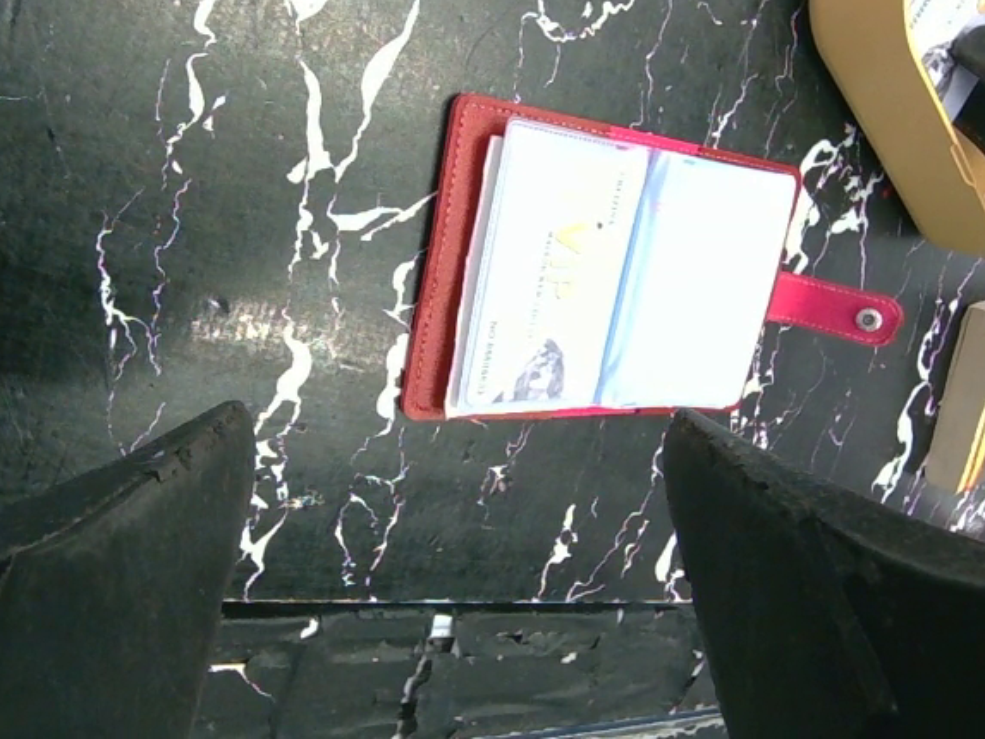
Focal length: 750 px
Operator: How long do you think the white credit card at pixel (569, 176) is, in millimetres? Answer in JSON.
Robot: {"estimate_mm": 94}
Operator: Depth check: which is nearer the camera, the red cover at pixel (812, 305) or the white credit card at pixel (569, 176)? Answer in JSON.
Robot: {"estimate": "white credit card"}
